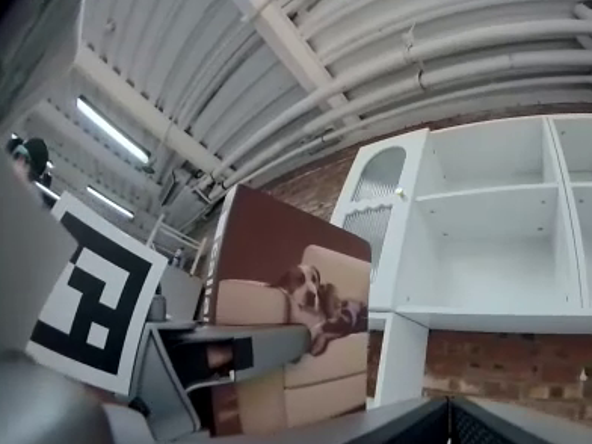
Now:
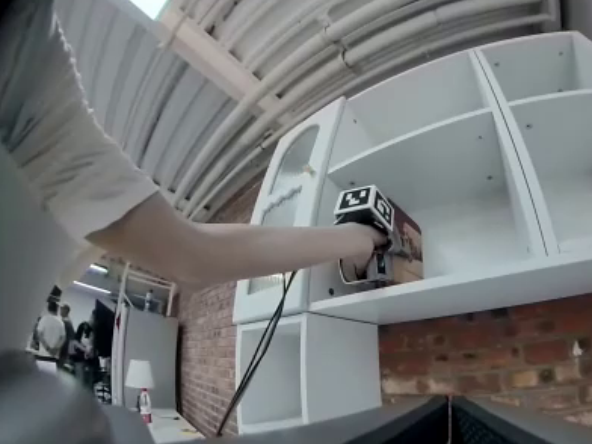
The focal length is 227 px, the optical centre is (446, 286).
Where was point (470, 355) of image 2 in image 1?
[498, 366]
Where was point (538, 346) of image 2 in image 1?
[553, 368]
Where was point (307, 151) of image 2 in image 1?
[393, 172]
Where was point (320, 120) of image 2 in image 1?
[406, 145]
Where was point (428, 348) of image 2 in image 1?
[465, 354]
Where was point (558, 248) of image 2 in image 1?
[590, 304]
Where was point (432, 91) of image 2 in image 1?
[504, 142]
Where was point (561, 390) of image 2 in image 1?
[565, 405]
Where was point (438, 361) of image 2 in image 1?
[472, 367]
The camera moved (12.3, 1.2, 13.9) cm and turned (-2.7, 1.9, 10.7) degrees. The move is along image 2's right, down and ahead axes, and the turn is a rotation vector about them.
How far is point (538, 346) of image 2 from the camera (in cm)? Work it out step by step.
Same point in image 1: (553, 368)
Lens distortion: too large to triangulate
Estimated depth ≈ 51.4 cm
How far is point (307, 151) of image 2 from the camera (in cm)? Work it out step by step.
Same point in image 1: (393, 172)
Lens distortion: too large to triangulate
Estimated depth ≈ 52.2 cm
